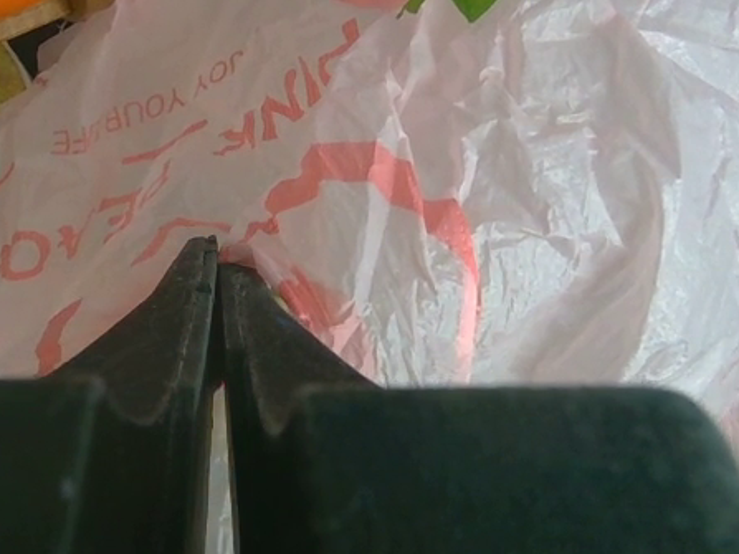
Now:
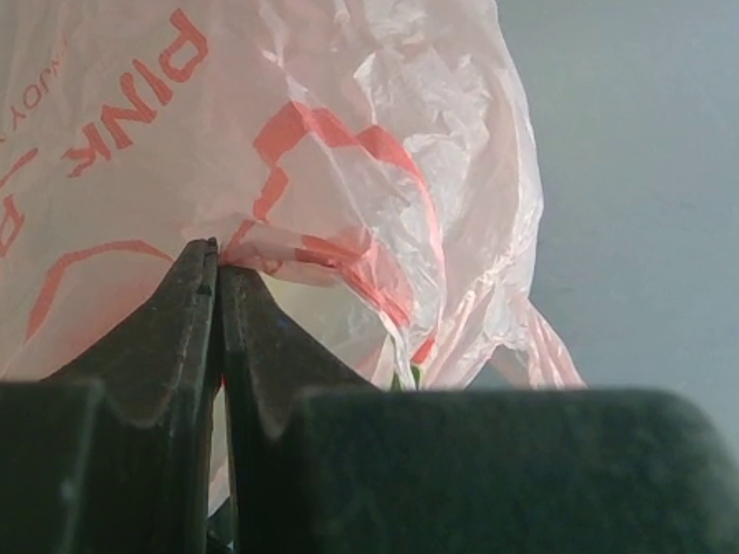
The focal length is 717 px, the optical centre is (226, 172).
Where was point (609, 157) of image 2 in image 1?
out of view
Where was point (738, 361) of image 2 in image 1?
out of view
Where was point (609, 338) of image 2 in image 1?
out of view
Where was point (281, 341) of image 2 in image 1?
on the gripper
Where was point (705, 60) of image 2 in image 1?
out of view
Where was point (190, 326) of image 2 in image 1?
on the gripper
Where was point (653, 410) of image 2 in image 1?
on the gripper
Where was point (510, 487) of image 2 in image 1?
on the gripper
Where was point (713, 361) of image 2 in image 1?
out of view
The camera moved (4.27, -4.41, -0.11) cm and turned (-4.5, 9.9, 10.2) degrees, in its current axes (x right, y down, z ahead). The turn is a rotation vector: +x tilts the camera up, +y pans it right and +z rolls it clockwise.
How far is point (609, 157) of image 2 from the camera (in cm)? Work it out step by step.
In image 1: out of view, so can't triangulate
Depth ≈ 58.3 cm
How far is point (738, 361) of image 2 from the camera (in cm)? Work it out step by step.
In image 1: out of view, so can't triangulate
Depth ≈ 55.9 cm
